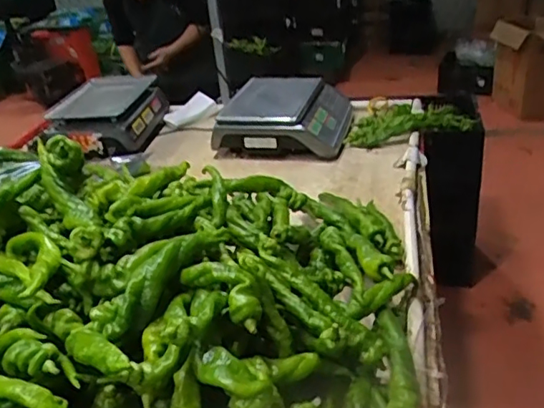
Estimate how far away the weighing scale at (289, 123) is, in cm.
156.8
